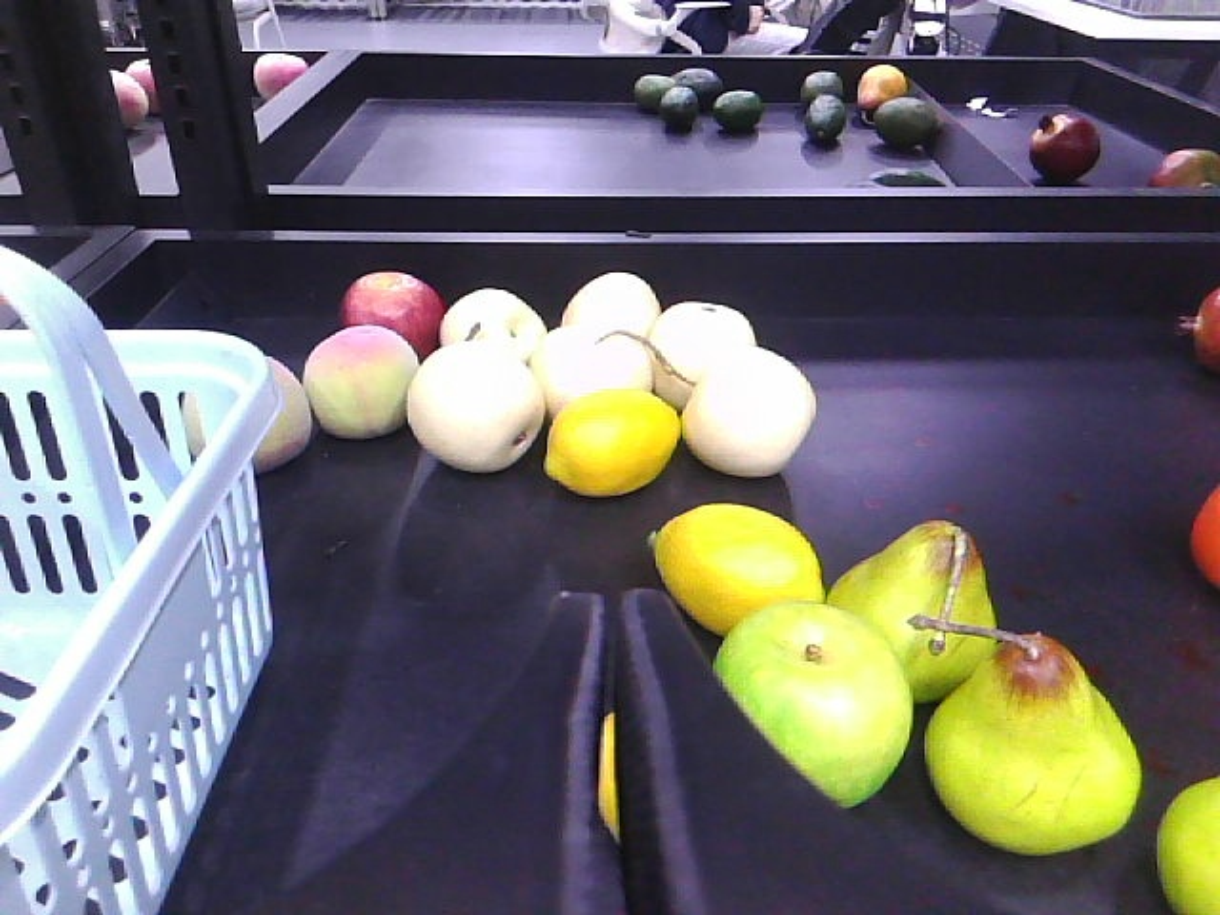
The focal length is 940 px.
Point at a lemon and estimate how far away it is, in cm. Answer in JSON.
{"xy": [731, 561], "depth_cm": 45.2}
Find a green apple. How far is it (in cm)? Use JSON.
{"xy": [1188, 833], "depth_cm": 33.9}
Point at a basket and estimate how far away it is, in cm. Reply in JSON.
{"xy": [134, 576], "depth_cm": 28.0}
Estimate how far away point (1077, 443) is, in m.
0.653
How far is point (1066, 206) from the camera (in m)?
0.887
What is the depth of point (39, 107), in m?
0.759
